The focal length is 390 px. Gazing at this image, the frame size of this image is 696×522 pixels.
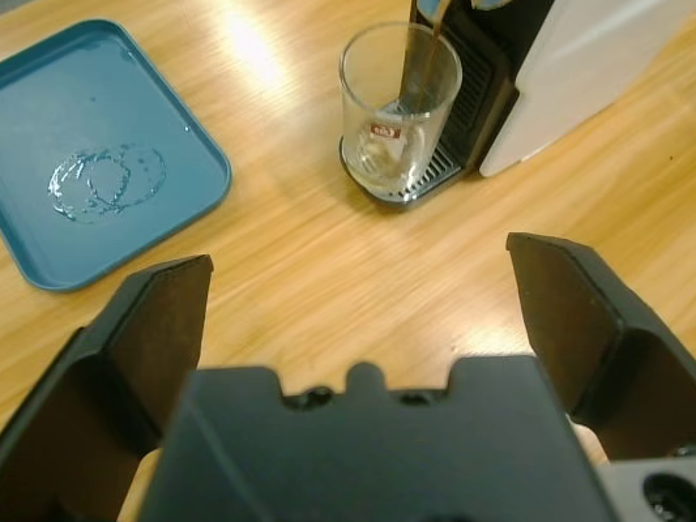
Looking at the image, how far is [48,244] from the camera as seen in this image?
0.982ft

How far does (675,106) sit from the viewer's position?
370mm

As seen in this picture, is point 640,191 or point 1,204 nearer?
point 1,204

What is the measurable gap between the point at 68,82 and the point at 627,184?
0.499 m

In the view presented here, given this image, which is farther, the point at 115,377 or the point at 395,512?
the point at 115,377

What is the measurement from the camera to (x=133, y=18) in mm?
389

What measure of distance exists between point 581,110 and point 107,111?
1.318 feet

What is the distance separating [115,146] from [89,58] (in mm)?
104

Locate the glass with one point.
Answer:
[398,108]

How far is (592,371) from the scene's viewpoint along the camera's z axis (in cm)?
7.7

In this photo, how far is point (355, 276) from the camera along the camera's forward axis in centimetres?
29.8

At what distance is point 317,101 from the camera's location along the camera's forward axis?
14.13 inches

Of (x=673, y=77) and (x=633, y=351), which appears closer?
(x=633, y=351)

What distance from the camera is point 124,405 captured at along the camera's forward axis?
78 mm

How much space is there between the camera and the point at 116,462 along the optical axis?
7.7cm

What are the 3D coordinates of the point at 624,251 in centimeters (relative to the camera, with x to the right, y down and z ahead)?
(22.5, -0.8, 31.2)

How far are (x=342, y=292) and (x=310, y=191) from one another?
0.302 ft

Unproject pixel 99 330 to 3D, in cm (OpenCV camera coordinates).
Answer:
(-4.9, 1.4, 7.7)
